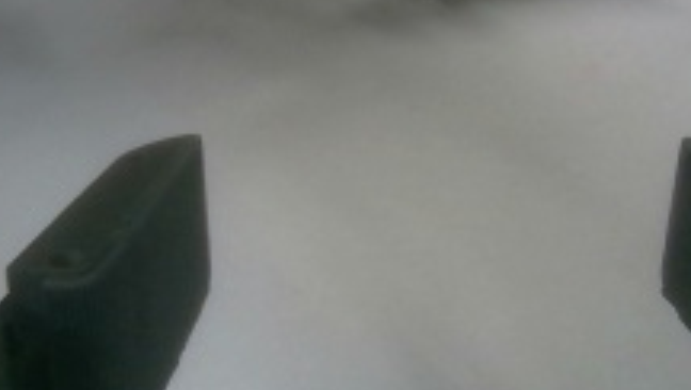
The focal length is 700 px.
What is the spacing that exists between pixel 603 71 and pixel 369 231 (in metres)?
0.092

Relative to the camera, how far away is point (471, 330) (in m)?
0.170

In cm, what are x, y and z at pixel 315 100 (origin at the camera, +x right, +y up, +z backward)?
(-1.0, 3.1, -22.8)

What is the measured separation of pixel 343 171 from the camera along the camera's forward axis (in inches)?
8.16

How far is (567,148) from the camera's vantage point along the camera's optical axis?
198mm

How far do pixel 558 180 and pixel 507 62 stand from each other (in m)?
0.051

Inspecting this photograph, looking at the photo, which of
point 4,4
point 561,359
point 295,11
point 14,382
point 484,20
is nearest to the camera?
point 14,382

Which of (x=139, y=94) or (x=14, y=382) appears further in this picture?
(x=139, y=94)

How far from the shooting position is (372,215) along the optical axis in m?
0.196

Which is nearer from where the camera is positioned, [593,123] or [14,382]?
[14,382]

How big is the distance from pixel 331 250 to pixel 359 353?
0.101 feet

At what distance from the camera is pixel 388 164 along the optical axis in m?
0.206

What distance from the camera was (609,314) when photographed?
0.547 ft

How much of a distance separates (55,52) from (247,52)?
0.078 metres

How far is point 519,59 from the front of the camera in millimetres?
224

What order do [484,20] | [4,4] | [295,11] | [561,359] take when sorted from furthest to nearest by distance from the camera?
[4,4] > [295,11] > [484,20] > [561,359]

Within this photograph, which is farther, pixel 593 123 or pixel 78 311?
pixel 593 123

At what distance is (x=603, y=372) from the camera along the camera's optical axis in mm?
159

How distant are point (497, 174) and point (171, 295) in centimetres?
13.0

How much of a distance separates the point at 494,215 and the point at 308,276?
52 mm

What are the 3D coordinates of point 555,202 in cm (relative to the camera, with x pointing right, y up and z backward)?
(5.7, -0.2, -18.8)

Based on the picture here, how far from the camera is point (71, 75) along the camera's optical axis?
256 mm

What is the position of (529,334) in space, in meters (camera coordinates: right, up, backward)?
(0.044, -0.033, -0.167)
